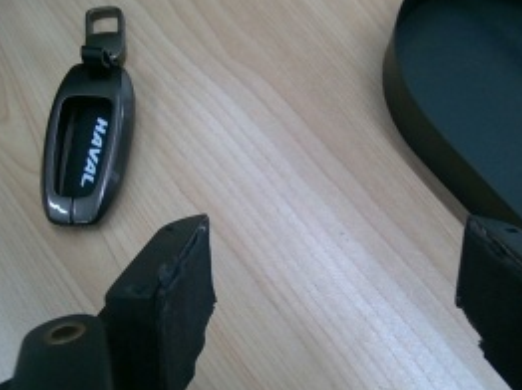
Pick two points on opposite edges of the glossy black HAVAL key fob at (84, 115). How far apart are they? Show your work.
Real size ≈ 3.9 cm
Edges: (52, 110), (132, 123)
Size in the image = √((132 - 52)² + (123 - 110)²) = 81 px
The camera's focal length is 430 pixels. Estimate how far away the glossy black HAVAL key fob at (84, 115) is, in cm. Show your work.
Distance from the camera = focal length · real size / size in the image = 430 · 3.9 / 81 = 20.7 cm
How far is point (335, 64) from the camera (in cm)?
25.2
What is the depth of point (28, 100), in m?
0.235
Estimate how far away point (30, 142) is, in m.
0.227
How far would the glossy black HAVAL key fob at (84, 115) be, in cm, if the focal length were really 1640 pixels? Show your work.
Distance from the camera = focal length · real size / size in the image = 1640 · 3.9 / 81 = 79.0 cm
